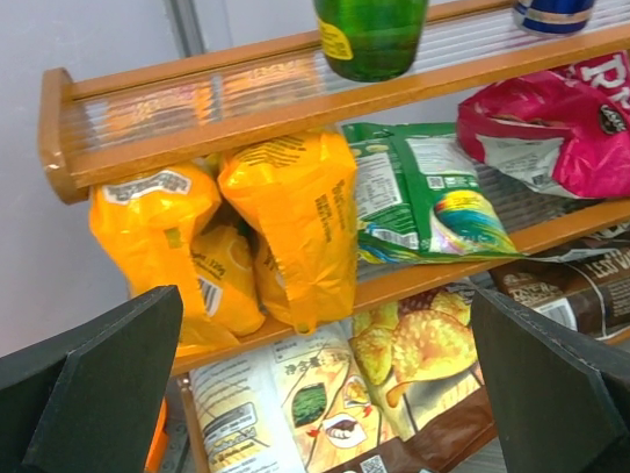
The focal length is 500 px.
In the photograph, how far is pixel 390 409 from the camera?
40.3 cm

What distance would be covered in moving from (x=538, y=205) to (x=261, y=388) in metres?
0.289

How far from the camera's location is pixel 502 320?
0.400 ft

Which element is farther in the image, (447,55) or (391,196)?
(391,196)

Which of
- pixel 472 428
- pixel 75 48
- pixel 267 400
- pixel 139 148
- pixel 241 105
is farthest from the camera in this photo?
pixel 75 48

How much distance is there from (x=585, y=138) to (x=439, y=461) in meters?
0.288

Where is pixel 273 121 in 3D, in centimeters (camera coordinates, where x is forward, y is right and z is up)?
(28.4, -2.3, 6.5)

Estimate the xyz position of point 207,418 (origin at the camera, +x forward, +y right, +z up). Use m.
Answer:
(0.383, -0.082, -0.138)

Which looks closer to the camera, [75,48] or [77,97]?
[77,97]

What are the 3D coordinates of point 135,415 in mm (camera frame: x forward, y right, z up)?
(118, -42, -42)

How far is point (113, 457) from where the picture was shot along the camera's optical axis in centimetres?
10.7

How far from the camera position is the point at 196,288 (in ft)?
0.880

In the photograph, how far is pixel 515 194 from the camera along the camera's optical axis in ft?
1.473

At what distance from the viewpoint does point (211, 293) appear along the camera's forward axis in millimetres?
305

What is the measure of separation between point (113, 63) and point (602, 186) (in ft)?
1.581

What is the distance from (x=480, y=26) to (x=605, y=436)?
339mm

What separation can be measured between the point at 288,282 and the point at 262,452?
141 mm

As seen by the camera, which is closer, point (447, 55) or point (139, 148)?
point (139, 148)

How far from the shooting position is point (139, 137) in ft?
0.959

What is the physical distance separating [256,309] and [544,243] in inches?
8.82

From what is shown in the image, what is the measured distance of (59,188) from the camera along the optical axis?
261 millimetres

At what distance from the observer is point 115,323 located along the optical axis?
112 mm

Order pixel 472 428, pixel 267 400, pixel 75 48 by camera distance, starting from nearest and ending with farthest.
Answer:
pixel 267 400, pixel 472 428, pixel 75 48
